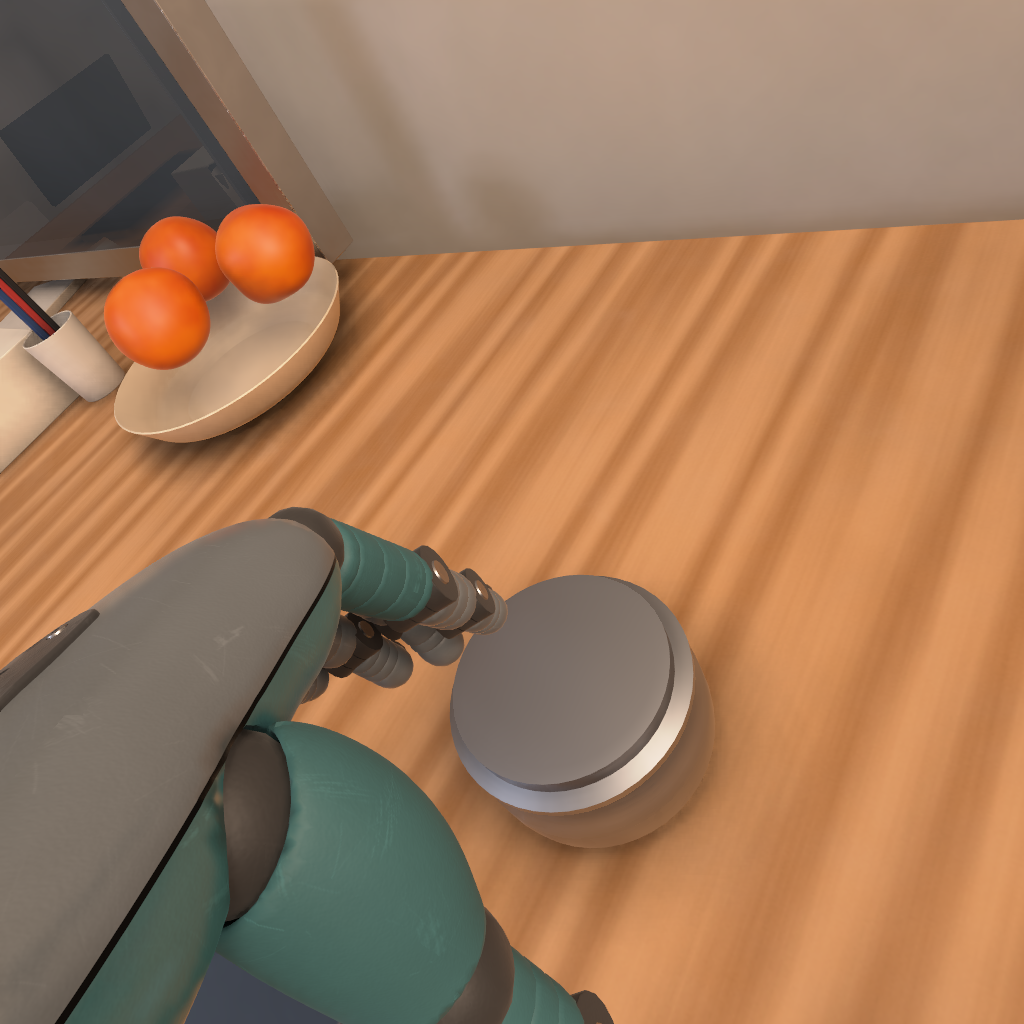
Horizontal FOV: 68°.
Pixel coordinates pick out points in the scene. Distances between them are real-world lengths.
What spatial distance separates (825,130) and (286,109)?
0.611 metres

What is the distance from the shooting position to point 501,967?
11.3cm

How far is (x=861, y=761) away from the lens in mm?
326

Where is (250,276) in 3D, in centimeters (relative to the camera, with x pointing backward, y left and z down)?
(-66.1, 22.7, -20.5)

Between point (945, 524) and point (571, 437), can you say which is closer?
point (945, 524)

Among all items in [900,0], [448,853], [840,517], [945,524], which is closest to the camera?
[448,853]

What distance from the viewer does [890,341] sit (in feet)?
1.541

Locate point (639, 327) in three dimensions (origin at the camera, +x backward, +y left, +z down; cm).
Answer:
(-58.0, -9.7, -14.1)

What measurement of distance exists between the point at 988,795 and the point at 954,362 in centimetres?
25.2

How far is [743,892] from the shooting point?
31.2cm

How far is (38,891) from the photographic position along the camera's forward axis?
0.217ft

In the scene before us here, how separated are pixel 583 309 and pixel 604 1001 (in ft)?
1.588

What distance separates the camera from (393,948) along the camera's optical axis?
96mm

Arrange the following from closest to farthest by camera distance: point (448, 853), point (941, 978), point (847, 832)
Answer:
point (448, 853) → point (941, 978) → point (847, 832)

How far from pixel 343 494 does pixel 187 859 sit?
1.741ft

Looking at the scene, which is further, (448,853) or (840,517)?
(840,517)

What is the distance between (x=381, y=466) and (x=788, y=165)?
1.412 feet

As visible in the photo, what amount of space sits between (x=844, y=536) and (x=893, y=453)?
0.061 meters

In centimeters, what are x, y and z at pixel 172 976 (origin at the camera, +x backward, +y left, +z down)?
(-7.3, 3.2, 4.4)

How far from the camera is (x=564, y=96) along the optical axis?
27.67 inches

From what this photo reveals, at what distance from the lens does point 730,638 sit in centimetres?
38.7

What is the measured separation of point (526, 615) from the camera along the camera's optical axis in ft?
1.165

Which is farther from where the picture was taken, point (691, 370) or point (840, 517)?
point (691, 370)
